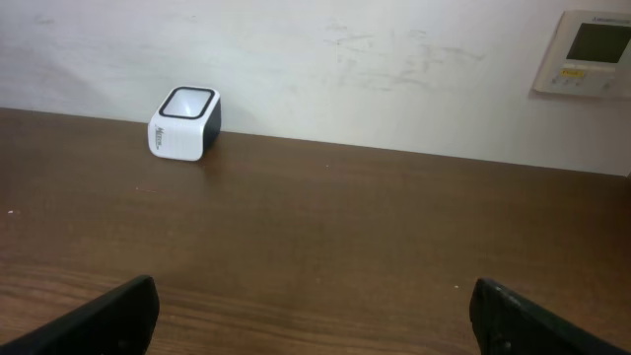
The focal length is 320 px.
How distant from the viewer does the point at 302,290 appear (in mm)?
309

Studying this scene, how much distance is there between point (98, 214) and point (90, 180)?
0.295 ft

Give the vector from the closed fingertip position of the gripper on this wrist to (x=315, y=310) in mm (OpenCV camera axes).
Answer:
(2, 87, 195)

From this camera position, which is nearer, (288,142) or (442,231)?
(442,231)

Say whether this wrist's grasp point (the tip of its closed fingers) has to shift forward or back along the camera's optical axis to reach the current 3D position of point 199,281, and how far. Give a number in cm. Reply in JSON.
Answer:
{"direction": "forward", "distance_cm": 21.3}

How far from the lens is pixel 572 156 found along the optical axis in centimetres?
60.5

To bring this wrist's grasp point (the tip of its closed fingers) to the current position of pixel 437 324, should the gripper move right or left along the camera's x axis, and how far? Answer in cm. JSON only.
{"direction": "right", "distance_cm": 11.3}

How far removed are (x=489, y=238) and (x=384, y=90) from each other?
0.999 feet

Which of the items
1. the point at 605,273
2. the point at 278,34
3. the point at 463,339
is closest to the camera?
the point at 463,339

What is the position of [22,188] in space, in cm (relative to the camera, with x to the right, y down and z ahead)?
(-38.1, 1.6, 41.5)

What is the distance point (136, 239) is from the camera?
35.1 centimetres

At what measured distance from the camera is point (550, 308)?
31.4 cm

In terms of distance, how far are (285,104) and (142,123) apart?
0.978 feet

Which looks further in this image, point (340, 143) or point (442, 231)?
point (340, 143)

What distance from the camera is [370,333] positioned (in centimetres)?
27.4

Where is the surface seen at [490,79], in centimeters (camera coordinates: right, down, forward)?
(30.8, -16.8, 55.0)

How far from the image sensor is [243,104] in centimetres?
61.1

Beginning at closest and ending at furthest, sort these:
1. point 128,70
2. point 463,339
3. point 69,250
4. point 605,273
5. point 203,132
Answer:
point 463,339 < point 69,250 < point 605,273 < point 203,132 < point 128,70

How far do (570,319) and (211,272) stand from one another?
352mm

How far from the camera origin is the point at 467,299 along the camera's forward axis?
0.315 metres

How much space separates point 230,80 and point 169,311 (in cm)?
43.3

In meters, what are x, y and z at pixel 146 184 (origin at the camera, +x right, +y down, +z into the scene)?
(-0.234, 0.012, 0.449)

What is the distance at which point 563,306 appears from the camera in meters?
0.318

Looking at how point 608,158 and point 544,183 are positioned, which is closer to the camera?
point 544,183

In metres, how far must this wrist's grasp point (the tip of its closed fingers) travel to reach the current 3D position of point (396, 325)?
0.225

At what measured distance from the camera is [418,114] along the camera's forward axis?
592mm

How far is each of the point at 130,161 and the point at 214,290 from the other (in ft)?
1.028
